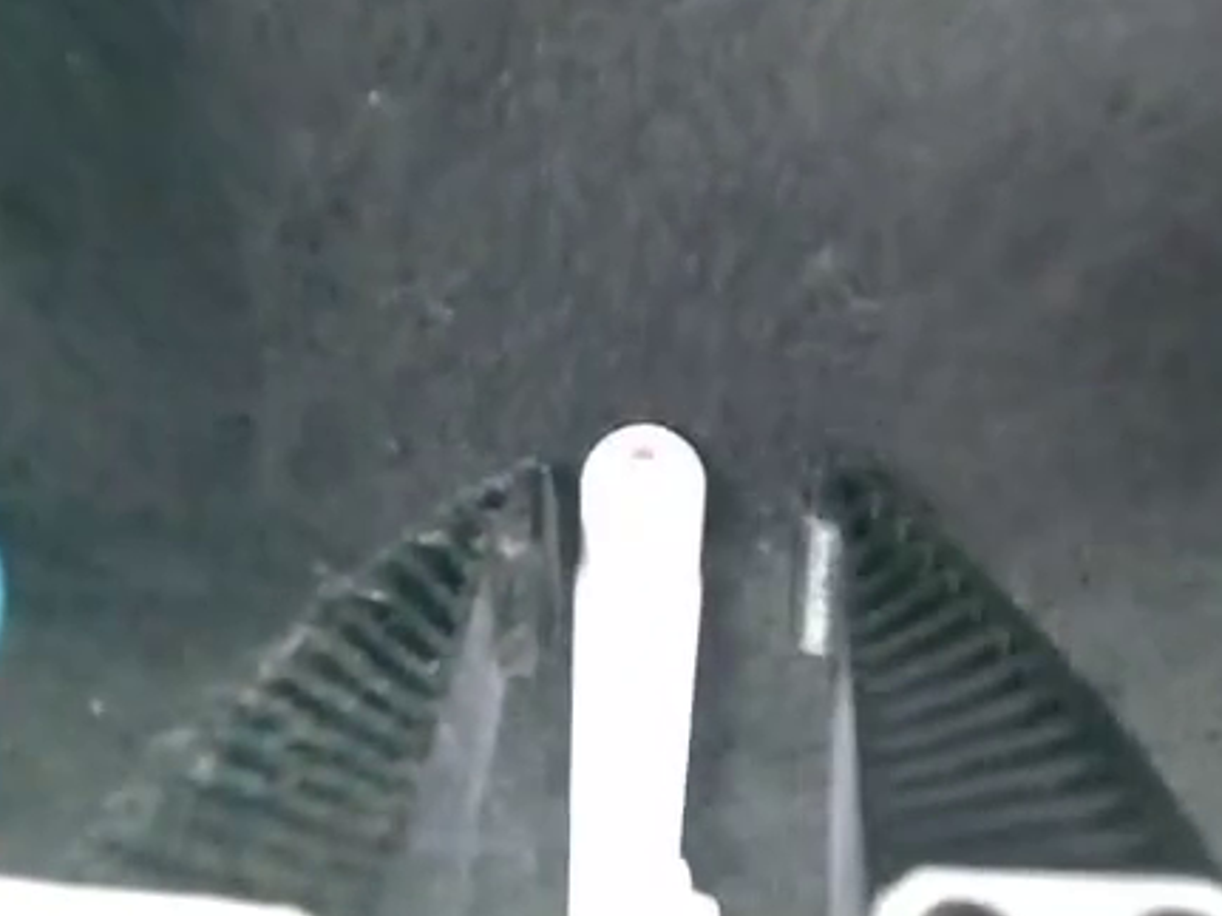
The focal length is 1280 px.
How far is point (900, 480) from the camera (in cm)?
12.7
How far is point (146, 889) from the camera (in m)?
0.08
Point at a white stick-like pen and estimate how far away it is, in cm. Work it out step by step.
Pixel: (630, 701)
Endpoints: (571, 733), (690, 733)
Span in pixels = 690 - 571 = 119 px
Real span ≈ 1.3 cm
Depth = focal length × real span / span in pixels = 1280 × 1.3 / 119 = 14.0 cm
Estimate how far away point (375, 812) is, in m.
0.09
